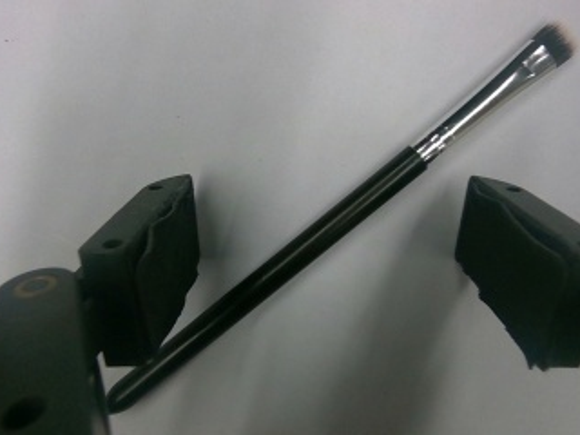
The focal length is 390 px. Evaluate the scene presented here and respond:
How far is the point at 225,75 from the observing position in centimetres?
10.3

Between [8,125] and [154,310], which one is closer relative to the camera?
[154,310]

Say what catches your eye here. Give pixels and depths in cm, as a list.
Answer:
- thin black makeup brush (325, 225): 10.1 cm

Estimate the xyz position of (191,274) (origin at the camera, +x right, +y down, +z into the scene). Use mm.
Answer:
(-24, 14, 95)

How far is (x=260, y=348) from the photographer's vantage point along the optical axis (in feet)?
0.350

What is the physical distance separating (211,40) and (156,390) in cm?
9.5

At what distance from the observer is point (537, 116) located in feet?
0.333

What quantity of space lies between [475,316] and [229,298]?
0.219 feet

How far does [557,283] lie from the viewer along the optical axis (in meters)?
0.063

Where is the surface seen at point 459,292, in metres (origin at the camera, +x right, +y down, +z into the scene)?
(0.046, 0.020, 0.105)

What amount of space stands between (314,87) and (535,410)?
0.107 metres

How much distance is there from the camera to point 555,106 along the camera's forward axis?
3.99 inches

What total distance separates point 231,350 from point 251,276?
21mm

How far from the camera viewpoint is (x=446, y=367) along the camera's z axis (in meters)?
0.106

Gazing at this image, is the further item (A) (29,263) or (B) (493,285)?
(A) (29,263)

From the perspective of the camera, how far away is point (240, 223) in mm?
105

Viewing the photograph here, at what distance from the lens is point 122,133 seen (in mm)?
104
